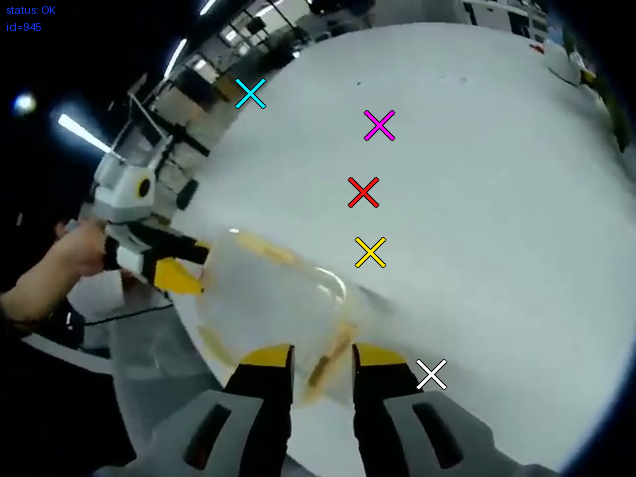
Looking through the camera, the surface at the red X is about 0.237 meters away.
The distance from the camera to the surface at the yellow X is 0.207 meters.
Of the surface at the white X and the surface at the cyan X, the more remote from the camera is the surface at the cyan X.
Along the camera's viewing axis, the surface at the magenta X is 0.264 meters out.
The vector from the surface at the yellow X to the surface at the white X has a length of 0.132 meters.
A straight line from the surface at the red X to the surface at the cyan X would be 4.027 meters long.
